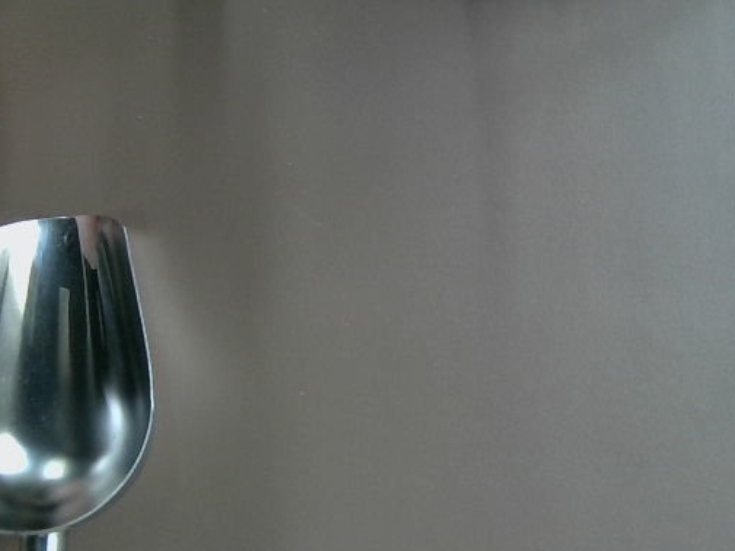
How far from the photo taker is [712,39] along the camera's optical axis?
0.345 metres

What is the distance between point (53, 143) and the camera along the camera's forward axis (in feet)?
1.105

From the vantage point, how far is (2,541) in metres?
0.312

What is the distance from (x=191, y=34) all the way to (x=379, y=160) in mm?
115

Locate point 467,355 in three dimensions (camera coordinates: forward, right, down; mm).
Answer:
(325, 48, 39)

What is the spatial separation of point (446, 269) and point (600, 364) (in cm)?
8.7

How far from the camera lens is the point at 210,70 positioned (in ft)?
1.122

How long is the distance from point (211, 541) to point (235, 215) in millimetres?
157

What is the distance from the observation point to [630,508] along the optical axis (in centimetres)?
31.6

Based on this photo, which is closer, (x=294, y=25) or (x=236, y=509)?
(x=236, y=509)

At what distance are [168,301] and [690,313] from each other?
0.254 metres

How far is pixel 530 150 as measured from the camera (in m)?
0.338

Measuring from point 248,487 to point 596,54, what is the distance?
0.900 feet

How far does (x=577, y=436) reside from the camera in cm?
32.0

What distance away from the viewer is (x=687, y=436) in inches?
12.60

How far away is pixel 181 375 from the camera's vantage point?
323 millimetres

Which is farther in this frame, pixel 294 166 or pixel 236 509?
pixel 294 166

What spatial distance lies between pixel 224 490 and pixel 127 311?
3.78 inches

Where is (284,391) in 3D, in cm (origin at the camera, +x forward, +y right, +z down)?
(32.2, -4.0, 5.6)

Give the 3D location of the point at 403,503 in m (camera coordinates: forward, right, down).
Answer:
(0.316, 0.017, 0.108)

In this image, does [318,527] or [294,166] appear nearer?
[318,527]
